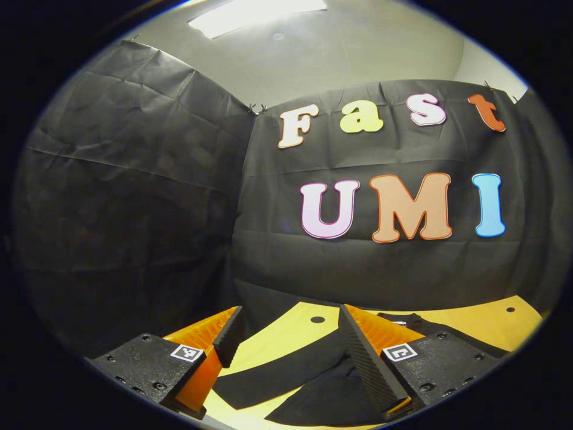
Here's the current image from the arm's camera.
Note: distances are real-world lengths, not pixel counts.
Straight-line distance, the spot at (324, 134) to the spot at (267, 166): 410 mm.
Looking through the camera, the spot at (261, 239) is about 1006 mm away.
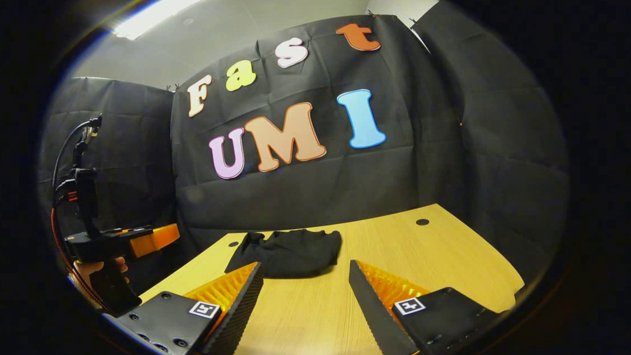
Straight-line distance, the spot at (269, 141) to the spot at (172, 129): 933 mm.
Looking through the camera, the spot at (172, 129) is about 1072 mm away.
